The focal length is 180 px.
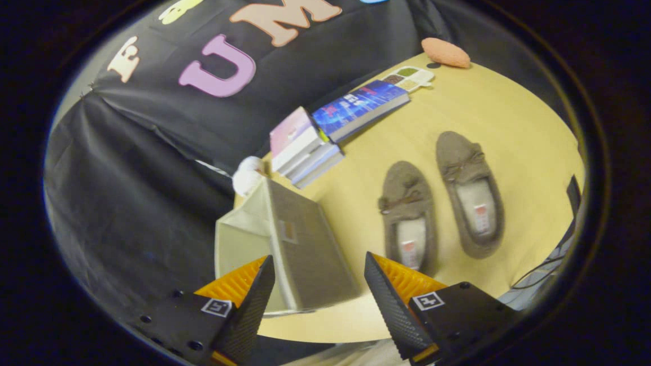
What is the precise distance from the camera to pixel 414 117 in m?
0.40

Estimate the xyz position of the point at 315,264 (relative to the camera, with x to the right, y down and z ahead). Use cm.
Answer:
(-1.3, 13.2, 23.8)

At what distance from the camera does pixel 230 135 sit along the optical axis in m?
0.79

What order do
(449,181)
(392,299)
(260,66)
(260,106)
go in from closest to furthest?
(392,299)
(449,181)
(260,66)
(260,106)

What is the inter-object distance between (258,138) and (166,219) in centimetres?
61.3

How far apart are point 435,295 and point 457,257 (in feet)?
0.71

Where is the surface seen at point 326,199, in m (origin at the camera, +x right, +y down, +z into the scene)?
(0.001, 0.045, 0.432)

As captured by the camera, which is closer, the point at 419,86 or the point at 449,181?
the point at 449,181

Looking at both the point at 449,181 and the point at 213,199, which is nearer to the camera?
the point at 449,181

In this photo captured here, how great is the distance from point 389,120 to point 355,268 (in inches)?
15.96

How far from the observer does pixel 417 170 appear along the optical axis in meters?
0.30

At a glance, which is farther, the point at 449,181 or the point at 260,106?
the point at 260,106

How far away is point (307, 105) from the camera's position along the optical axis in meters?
0.78

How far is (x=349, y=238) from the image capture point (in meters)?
0.34

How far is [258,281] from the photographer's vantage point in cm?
9.3

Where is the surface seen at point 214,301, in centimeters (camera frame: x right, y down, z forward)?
(-5.1, 6.3, 5.7)

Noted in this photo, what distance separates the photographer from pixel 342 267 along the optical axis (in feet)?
0.97

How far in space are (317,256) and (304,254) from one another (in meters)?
0.03

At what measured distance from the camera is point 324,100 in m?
0.77

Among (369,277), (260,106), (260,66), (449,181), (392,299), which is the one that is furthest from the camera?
(260,106)

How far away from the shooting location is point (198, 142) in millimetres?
751

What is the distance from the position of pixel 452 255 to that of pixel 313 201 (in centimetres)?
30.6

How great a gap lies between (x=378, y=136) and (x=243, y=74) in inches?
24.12
